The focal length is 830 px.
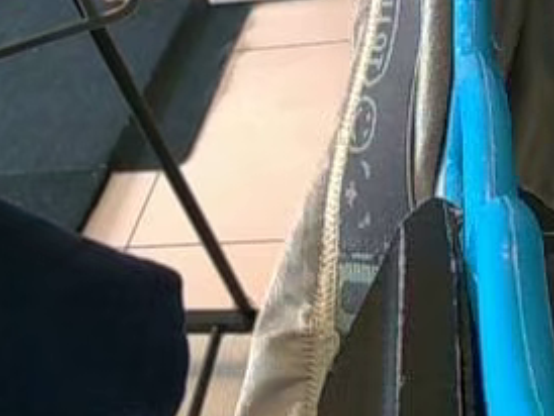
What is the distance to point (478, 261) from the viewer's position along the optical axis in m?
0.078

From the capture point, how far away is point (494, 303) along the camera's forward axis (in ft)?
0.231

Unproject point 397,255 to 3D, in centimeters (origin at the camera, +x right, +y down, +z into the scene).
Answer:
(1.2, 0.5, 8.6)

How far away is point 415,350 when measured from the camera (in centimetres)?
7.3

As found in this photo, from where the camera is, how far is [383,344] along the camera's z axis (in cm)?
7.6

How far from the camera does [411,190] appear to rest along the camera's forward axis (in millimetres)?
130

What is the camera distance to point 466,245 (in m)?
0.085

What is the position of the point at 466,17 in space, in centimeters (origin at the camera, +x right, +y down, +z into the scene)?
(2.6, -2.7, 11.0)

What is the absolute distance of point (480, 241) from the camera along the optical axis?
8.0cm

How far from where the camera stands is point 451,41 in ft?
0.422

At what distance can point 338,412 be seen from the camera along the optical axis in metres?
0.074
